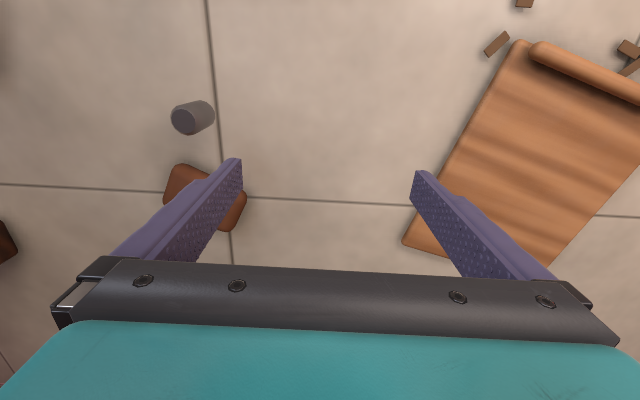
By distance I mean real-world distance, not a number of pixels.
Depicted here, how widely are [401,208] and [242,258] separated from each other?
0.325 metres

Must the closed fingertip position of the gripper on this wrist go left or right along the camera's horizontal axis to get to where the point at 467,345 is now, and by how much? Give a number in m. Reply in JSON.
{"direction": "right", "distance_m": 0.026}

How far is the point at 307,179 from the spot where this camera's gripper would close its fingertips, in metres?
0.268

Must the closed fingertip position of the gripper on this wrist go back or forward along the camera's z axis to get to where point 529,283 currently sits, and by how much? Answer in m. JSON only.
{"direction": "back", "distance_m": 0.128}

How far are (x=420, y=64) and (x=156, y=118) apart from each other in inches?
16.14

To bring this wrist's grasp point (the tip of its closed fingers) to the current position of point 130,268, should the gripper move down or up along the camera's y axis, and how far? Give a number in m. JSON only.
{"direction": "down", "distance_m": 0.035}

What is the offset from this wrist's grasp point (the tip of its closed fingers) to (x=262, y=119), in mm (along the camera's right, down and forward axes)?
(-97, -111, 222)

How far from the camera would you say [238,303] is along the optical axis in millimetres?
66

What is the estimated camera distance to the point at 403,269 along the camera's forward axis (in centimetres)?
56.0

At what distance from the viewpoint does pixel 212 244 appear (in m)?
0.534

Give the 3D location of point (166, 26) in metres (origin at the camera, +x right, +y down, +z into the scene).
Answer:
(-0.211, -0.239, 0.375)

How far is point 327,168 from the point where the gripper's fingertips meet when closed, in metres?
0.260

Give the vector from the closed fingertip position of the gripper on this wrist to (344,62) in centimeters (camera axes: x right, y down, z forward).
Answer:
(2.9, -18.3, 18.7)

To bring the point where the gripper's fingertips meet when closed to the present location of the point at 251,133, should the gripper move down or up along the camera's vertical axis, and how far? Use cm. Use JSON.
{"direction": "up", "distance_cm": 9.1}

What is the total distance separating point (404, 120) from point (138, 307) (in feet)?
1.422

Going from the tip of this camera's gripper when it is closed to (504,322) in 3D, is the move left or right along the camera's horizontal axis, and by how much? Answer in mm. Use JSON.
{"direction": "right", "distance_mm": 39}

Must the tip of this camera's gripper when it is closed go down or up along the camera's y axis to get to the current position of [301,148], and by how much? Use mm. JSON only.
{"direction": "up", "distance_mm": 69}

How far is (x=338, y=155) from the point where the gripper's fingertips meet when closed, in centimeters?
25.5

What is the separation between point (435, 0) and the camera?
0.362 meters

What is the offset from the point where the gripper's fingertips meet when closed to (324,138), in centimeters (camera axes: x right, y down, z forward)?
(0.1, -8.4, 23.5)
